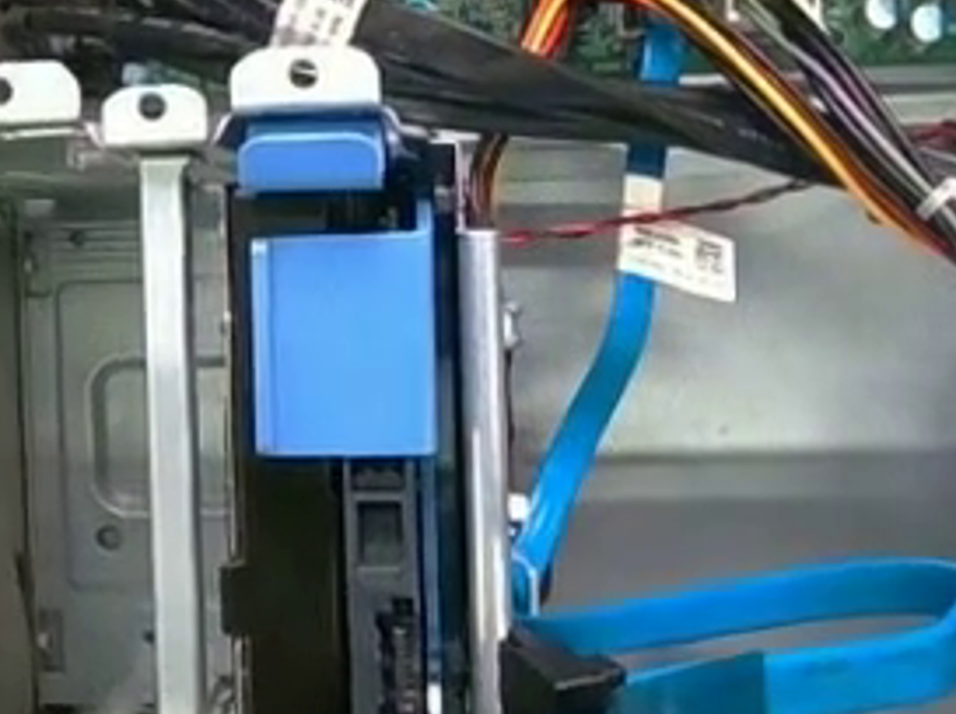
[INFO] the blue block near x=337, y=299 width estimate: 2.1 cm
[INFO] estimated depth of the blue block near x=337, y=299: 16.4 cm
